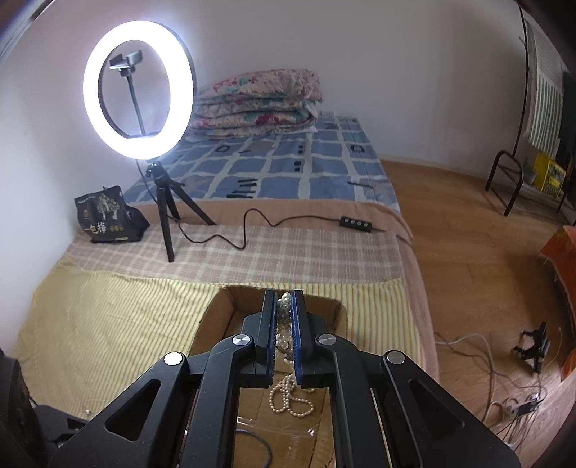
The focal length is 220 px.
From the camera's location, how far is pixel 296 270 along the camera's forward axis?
0.382 metres

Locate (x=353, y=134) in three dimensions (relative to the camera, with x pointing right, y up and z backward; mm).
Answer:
(350, 524, -976)

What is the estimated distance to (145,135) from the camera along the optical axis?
0.296 m

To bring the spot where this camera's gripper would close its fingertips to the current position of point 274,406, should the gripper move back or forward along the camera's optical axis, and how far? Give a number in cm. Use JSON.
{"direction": "forward", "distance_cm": 8.7}

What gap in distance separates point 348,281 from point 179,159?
92.8 cm

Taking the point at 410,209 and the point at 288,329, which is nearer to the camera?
the point at 288,329

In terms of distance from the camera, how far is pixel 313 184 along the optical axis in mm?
613

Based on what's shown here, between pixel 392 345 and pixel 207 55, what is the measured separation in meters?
1.730

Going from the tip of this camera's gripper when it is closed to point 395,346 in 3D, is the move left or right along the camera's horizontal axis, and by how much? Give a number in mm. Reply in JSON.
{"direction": "right", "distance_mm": 154}

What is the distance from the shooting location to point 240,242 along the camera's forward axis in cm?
44.3

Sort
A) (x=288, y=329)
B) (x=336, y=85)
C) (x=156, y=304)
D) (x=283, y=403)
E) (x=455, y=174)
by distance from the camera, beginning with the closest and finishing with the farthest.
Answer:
(x=288, y=329) < (x=283, y=403) < (x=156, y=304) < (x=336, y=85) < (x=455, y=174)

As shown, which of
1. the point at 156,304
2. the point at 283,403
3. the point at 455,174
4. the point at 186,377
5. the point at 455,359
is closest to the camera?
the point at 186,377

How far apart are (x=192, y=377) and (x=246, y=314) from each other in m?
0.260

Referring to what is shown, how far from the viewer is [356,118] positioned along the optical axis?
1.270 metres

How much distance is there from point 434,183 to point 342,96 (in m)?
0.833

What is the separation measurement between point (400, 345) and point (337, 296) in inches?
4.96

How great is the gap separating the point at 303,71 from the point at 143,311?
3.797 feet

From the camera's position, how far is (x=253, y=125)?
0.973 metres

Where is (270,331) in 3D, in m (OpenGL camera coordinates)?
(-0.005, -0.038, -0.086)

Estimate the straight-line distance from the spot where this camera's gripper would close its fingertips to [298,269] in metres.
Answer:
0.255

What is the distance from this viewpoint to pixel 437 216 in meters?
0.953

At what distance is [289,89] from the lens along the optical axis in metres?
0.799

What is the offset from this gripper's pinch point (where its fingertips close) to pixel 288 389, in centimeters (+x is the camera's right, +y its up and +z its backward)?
(0.6, -14.6, -9.7)

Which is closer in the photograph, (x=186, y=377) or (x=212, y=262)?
(x=186, y=377)

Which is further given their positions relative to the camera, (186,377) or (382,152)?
(382,152)

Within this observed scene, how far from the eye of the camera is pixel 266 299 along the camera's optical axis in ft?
0.358

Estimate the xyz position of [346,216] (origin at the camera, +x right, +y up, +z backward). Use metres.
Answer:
(0.140, 0.051, -0.477)
